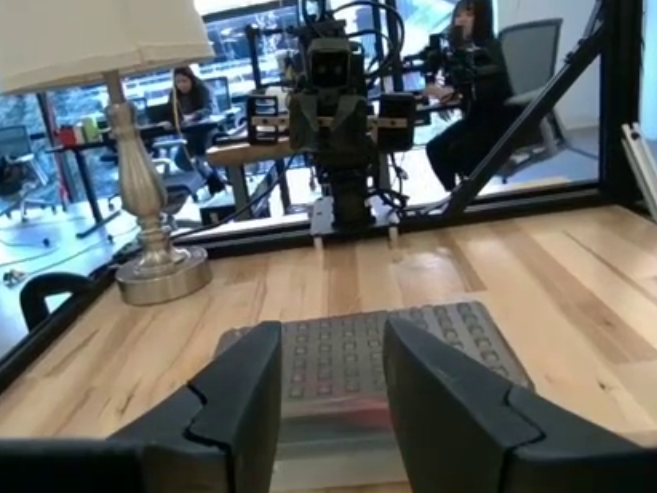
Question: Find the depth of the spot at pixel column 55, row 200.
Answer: 451.6 cm.

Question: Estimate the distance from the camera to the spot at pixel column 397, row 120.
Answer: 59.1 cm.

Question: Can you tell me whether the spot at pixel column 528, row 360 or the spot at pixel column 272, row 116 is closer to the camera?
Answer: The spot at pixel column 528, row 360.

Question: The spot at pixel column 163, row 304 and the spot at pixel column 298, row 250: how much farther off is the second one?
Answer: 11.8 cm.

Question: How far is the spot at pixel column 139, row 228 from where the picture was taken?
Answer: 66.4 cm.

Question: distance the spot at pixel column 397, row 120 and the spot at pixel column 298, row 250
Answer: 25.1 cm.

